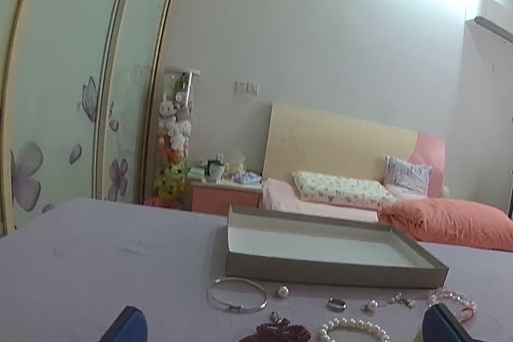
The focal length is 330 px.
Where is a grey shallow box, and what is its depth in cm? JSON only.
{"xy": [274, 246], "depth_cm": 52.9}
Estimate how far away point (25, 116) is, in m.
0.784
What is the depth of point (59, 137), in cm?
104.8
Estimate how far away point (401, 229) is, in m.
1.645
